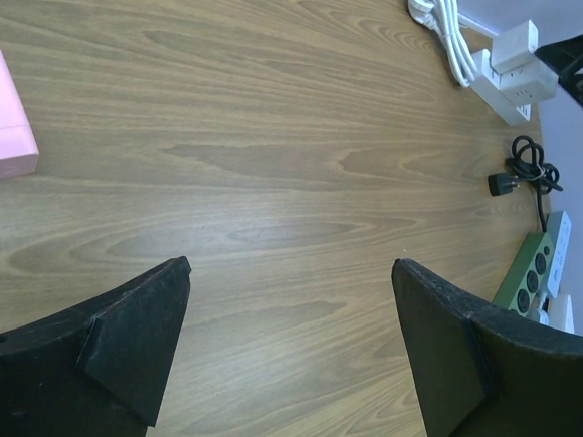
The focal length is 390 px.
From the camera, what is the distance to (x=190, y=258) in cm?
32.0

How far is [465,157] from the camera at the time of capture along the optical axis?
0.575 m

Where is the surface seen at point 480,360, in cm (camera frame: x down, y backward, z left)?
(2.9, -7.7, -3.8)

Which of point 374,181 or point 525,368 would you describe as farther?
point 374,181

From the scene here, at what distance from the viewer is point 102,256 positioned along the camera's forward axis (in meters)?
0.283

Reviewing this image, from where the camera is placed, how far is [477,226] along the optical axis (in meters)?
0.577

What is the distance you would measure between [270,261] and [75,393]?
0.935 ft

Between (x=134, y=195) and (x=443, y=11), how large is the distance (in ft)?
1.511

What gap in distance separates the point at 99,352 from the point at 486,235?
60.5cm

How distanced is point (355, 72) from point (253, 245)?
0.243m

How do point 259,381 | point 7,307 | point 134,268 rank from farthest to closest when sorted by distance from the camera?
point 259,381, point 134,268, point 7,307

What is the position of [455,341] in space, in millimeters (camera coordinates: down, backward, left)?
(29, -90, -39)

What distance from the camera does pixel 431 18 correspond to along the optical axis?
527mm

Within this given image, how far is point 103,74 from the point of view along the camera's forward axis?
29.6cm

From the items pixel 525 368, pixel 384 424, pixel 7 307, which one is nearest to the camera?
pixel 525 368

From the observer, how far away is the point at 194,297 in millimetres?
318

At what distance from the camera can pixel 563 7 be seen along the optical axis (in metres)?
0.626

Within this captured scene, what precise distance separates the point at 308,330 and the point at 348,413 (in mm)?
103

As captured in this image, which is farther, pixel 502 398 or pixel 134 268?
pixel 134 268

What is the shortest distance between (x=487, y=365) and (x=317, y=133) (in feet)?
1.171

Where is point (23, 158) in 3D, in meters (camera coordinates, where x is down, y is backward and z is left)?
(-0.033, -0.221, 0.148)

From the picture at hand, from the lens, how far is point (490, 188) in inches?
23.90

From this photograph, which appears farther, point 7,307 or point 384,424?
point 384,424
